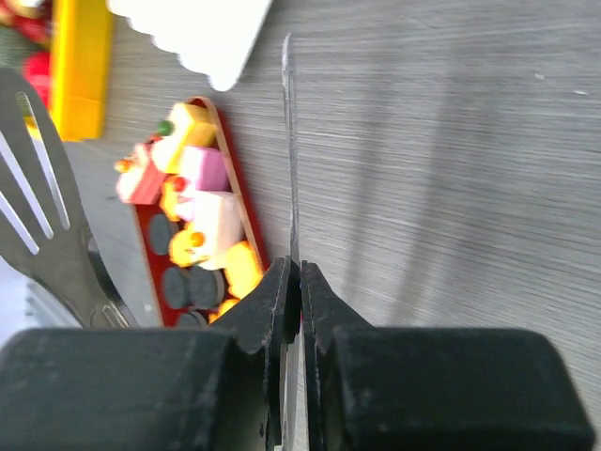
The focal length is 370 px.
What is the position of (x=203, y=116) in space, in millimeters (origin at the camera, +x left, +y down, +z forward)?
(90, -99, 336)

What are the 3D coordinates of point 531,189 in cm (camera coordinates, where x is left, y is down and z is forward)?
(-12.6, -2.0, 20.0)

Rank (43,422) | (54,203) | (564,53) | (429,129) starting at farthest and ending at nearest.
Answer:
(429,129) > (564,53) > (54,203) > (43,422)

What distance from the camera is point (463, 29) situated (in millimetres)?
218

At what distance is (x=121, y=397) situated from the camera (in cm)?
3.0

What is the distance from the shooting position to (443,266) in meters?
0.231

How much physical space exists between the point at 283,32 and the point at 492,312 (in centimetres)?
26.0

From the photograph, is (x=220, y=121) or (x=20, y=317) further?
(x=20, y=317)

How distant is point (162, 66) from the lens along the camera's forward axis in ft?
1.324

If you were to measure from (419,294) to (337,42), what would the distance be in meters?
0.189

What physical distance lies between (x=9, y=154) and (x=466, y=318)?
24.6 cm

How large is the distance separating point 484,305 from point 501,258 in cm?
3.0

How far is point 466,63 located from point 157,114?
0.329 meters

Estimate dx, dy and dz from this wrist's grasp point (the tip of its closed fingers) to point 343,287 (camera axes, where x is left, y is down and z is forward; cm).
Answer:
(-3.4, 2.9, 12.7)

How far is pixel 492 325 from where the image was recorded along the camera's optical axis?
8.48 inches

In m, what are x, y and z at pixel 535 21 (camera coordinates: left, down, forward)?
(-0.126, -0.110, 0.196)

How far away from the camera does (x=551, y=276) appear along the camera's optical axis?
197 mm

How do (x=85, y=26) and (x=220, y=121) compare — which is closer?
(x=220, y=121)

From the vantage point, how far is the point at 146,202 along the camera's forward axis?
409 mm

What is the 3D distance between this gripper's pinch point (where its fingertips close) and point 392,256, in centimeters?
12.1

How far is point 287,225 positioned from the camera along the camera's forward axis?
306mm

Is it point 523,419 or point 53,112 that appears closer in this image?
point 523,419

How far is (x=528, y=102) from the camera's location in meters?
0.199

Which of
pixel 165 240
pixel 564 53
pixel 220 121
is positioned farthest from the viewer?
pixel 165 240

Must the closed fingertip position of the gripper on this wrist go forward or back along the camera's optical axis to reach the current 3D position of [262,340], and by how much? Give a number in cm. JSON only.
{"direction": "back", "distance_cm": 7.8}

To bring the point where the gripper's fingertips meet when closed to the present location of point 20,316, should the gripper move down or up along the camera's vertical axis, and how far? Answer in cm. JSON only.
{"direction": "down", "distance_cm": 15.7}
